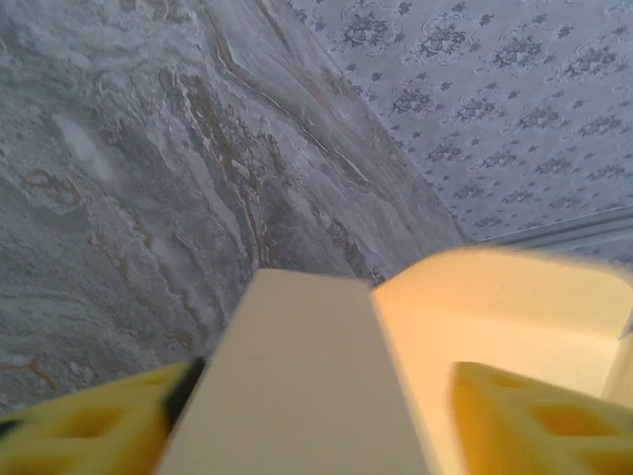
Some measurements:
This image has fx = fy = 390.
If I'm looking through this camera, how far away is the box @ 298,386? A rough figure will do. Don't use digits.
Seven centimetres
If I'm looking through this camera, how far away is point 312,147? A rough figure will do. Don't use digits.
Thirty-three centimetres
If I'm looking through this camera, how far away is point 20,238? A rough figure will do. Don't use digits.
Fourteen centimetres
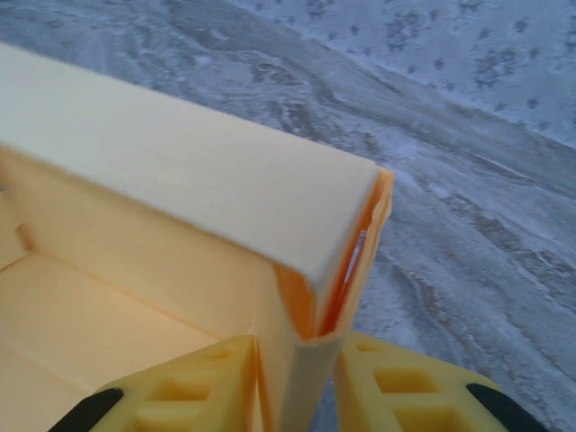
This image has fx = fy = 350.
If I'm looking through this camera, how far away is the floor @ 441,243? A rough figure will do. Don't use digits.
Twenty-three centimetres
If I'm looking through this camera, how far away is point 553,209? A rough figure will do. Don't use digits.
Twenty-nine centimetres
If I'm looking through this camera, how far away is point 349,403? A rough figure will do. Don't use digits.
Seven centimetres
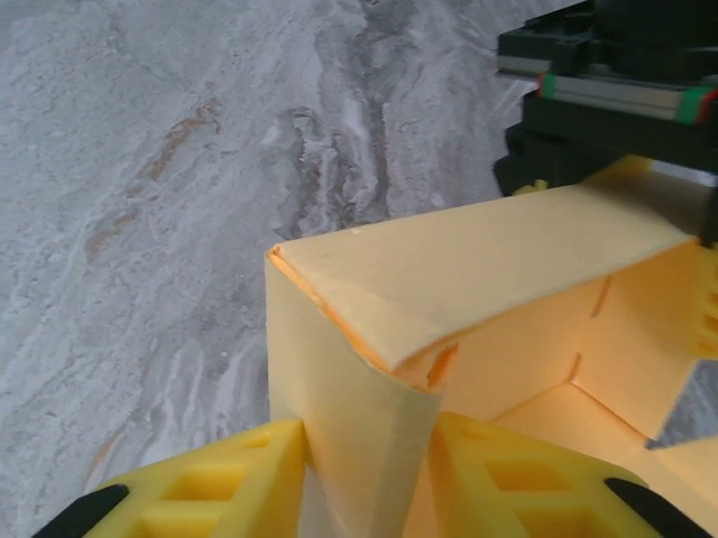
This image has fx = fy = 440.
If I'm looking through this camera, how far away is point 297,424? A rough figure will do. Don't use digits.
Nine centimetres
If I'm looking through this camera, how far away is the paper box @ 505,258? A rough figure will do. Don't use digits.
Eight centimetres
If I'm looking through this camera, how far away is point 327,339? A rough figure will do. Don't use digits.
Seven centimetres
